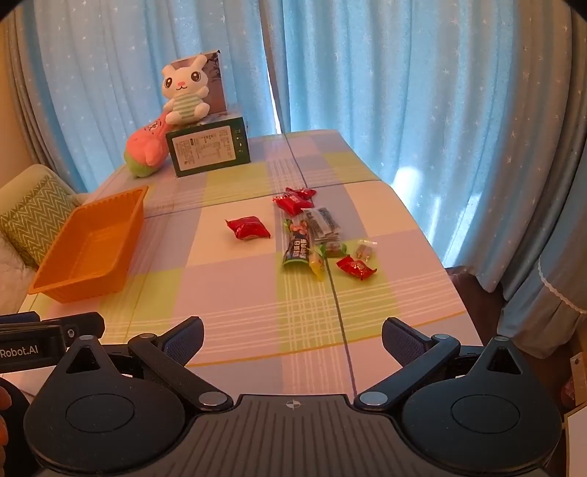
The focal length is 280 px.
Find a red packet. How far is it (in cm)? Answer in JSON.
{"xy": [248, 229], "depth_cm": 43.8}
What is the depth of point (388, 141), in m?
0.883
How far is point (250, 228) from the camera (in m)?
0.440
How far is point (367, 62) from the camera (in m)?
0.714
